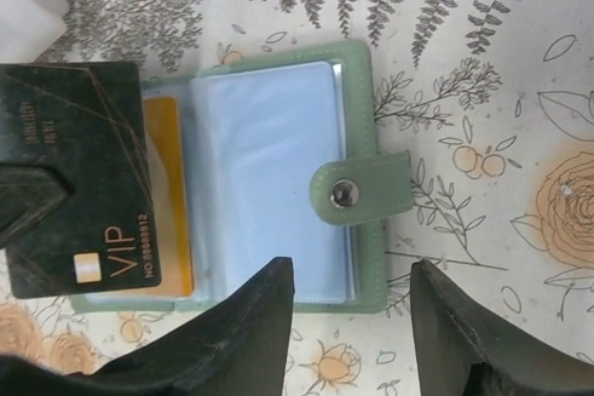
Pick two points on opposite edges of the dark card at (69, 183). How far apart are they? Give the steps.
True span ≈ 8.4 cm
Endpoints: (56, 64), (81, 292)
Span in pixels = √((81 - 56)² + (292 - 64)²) = 229 px
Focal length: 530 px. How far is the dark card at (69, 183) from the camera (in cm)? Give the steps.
Depth = focal length × true span / span in pixels = 530 × 8.4 / 229 = 19.4 cm
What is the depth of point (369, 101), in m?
0.200
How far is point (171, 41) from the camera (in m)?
0.230
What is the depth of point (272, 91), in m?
0.205
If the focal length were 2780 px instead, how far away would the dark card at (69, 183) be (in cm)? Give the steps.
Depth = focal length × true span / span in pixels = 2780 × 8.4 / 229 = 102.0 cm
